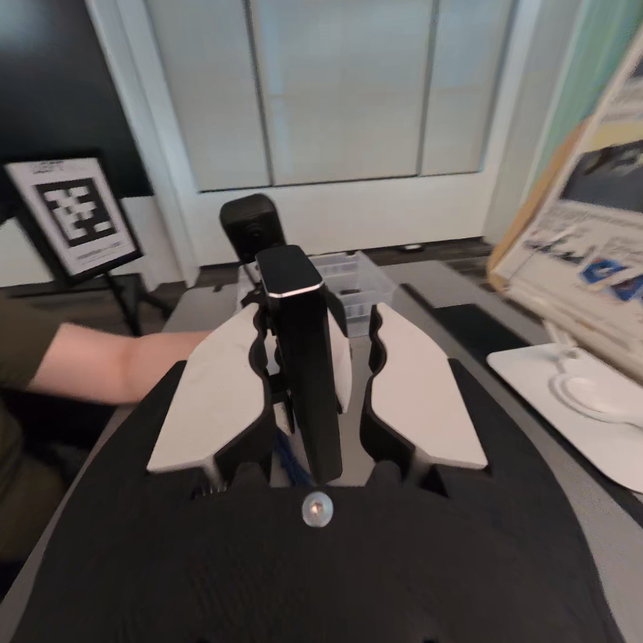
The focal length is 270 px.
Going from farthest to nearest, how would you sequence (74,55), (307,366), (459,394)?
(74,55) > (307,366) > (459,394)

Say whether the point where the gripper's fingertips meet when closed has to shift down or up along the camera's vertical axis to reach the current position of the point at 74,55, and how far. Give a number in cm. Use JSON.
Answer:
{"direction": "up", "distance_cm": 95.4}

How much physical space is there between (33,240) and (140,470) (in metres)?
1.874

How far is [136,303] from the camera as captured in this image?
143.5cm

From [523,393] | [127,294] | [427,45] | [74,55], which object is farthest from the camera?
[427,45]

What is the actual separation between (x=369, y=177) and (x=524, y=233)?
2.769m

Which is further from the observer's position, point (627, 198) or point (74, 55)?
point (74, 55)

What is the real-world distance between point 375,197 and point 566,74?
188.9cm

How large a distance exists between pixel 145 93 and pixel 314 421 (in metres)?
3.031

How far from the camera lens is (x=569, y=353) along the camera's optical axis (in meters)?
0.418

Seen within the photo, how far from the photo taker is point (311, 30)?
216.9 cm

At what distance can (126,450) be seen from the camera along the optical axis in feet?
0.211

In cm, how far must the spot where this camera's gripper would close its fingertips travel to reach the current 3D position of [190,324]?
53.9

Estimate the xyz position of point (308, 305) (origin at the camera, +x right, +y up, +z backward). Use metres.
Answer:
(-0.005, 0.006, -0.111)

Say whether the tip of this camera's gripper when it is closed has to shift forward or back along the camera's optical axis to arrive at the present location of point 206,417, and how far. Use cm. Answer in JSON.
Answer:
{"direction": "back", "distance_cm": 7.3}

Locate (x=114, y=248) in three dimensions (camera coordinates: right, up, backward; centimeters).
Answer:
(-62.5, 22.0, -81.3)

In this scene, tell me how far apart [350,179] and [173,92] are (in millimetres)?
1656

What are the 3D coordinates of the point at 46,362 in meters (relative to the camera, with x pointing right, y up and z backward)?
(-0.351, -0.052, -0.344)

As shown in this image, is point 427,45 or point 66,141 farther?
point 427,45

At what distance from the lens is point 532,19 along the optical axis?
7.629 feet

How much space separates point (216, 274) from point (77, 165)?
211.3cm

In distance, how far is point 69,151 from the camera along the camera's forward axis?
676mm

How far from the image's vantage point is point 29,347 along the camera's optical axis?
1.090 feet

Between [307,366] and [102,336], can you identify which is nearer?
[307,366]

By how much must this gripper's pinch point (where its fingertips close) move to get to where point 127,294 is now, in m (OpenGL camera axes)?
(-1.053, 0.139, -1.318)

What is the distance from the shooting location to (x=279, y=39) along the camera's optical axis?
2162mm

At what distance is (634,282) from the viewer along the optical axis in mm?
261
